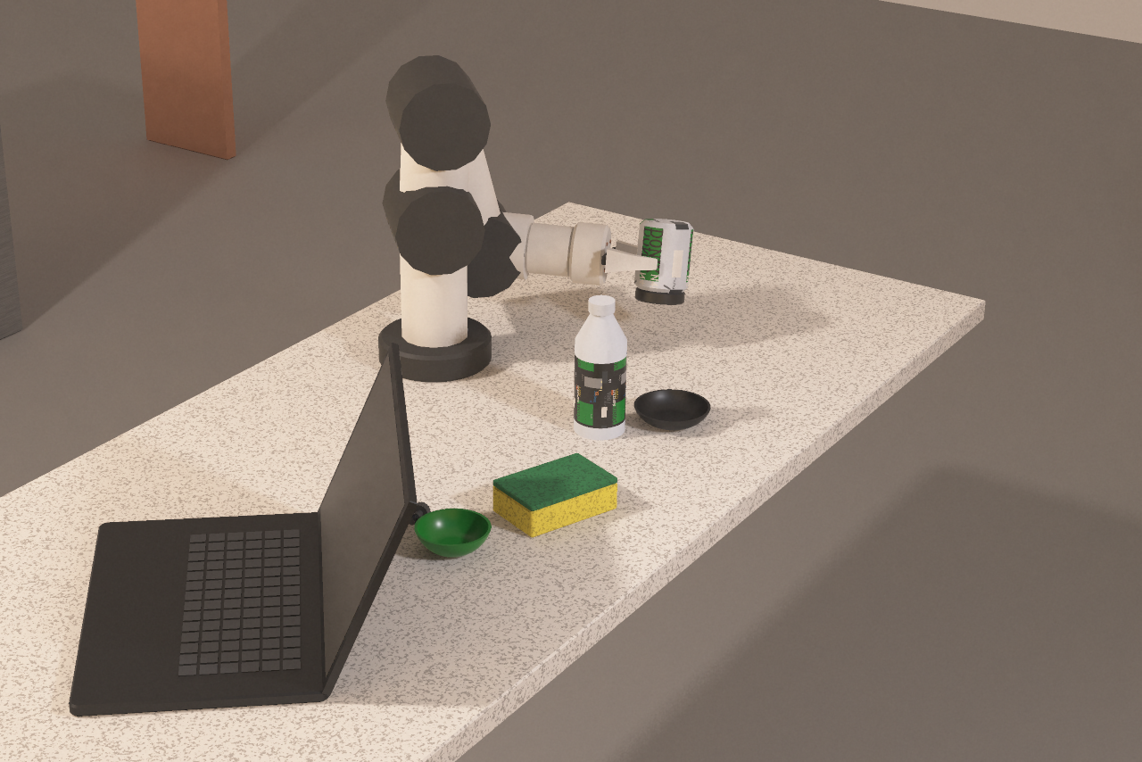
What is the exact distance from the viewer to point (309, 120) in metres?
5.613

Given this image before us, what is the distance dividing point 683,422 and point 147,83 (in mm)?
3369

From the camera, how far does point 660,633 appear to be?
3262 mm

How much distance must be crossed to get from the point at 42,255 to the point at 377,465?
2948 mm

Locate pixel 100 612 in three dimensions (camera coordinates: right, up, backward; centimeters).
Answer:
(-45.3, -22.3, -197.3)

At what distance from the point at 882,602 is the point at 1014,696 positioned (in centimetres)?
31.5

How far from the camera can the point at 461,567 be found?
2083 mm

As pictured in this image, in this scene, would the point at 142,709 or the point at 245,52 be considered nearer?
the point at 142,709

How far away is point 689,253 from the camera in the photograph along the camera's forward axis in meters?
2.534

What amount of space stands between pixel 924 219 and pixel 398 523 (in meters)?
3.381

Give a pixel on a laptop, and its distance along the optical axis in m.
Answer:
(248,586), 2.018 m

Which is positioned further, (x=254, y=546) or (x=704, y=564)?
(x=704, y=564)

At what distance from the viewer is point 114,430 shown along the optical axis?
12.757ft

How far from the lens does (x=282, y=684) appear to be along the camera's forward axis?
1864 millimetres

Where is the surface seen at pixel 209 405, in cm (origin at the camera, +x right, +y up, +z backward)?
(-42.7, -2.9, -241.6)

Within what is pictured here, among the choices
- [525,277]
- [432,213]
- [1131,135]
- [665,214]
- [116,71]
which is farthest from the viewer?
[116,71]

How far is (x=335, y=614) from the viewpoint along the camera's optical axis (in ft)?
6.271

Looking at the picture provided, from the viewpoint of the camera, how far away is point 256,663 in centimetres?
189.4
